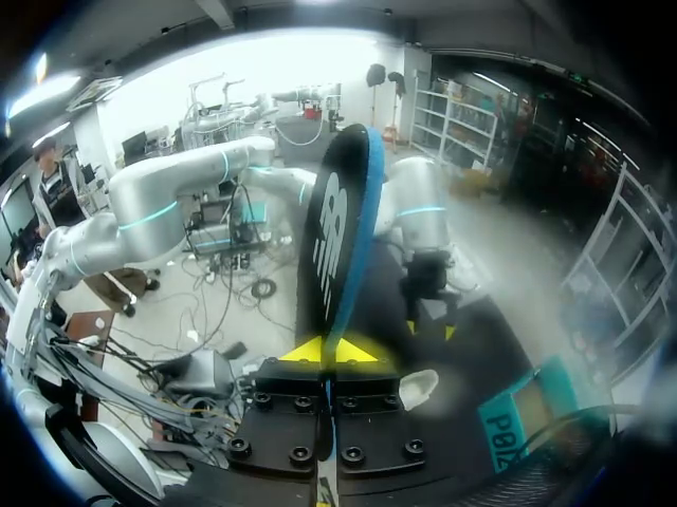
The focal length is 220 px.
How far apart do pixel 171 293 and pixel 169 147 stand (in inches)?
131.41

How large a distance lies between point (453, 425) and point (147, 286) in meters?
2.457

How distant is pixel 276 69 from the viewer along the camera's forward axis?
2.727m

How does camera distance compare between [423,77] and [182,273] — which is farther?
[423,77]

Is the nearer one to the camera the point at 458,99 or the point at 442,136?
the point at 458,99

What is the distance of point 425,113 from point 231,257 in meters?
4.915

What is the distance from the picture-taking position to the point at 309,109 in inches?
133.79

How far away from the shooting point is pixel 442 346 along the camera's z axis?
595mm

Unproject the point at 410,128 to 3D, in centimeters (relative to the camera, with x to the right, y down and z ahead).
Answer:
(186.0, -299.4, 437.5)

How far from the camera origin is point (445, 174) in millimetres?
2936

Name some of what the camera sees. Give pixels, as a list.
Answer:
- black insole (336, 243)

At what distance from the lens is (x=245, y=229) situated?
82.18 inches

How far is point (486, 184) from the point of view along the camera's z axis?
2821 mm

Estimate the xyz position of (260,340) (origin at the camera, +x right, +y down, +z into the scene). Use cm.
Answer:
(-47.6, 57.0, 137.8)

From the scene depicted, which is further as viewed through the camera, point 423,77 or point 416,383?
point 423,77

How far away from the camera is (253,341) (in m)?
1.369

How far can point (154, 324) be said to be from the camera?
1.370 m

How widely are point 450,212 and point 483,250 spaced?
754mm
